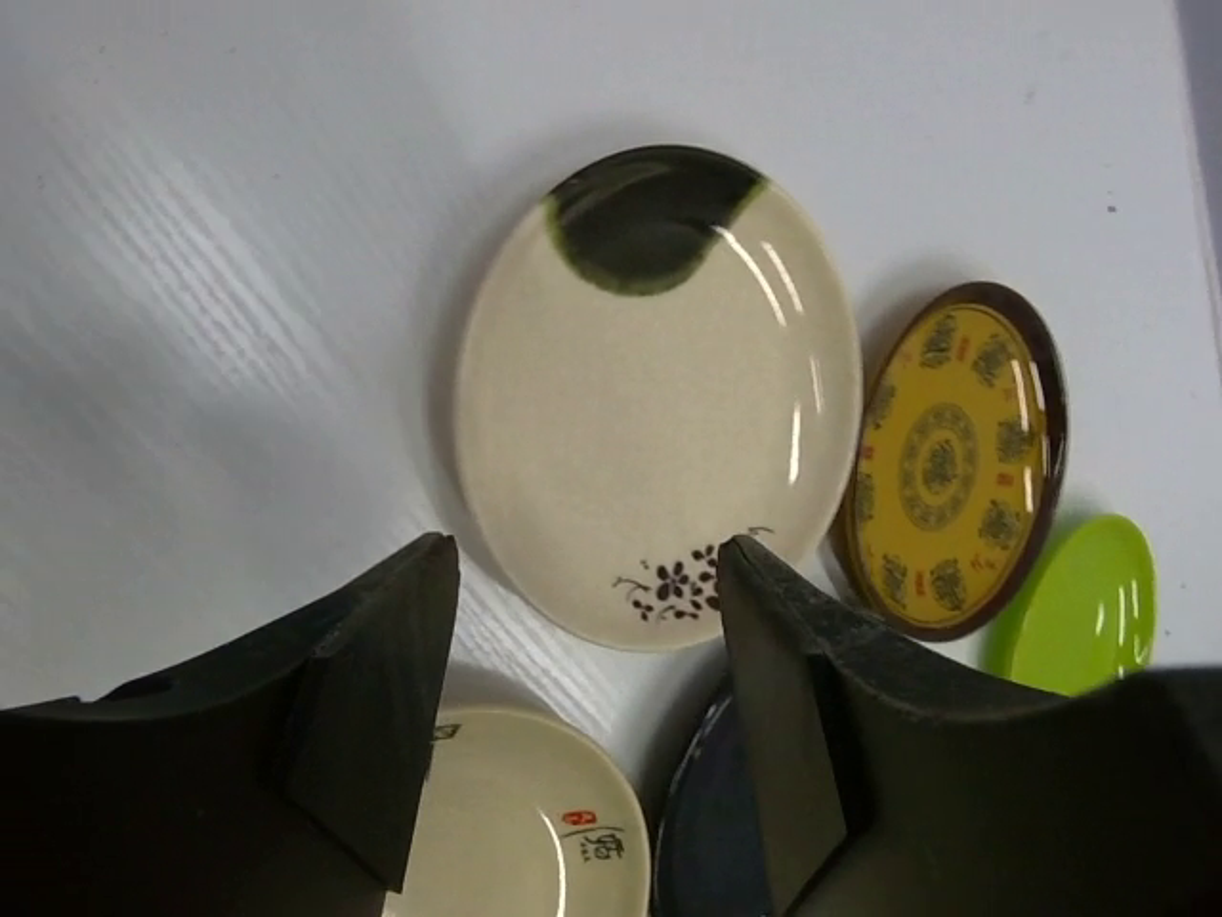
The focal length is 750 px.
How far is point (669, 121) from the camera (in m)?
0.23
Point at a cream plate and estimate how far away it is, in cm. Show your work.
Position in the image: (659, 400)
Edge pixels: (658, 148), (658, 648)
Apparent span = 648 − 148 = 500 px
Physical span ≈ 15.4 cm
Depth = focal length × physical span ÷ apparent span = 750 × 15.4 ÷ 500 = 23.1 cm
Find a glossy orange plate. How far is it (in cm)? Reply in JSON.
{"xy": [961, 457], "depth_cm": 32.8}
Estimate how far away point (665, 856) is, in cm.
24.5
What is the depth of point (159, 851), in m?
0.06
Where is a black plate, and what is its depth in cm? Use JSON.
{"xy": [711, 854], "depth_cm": 26.5}
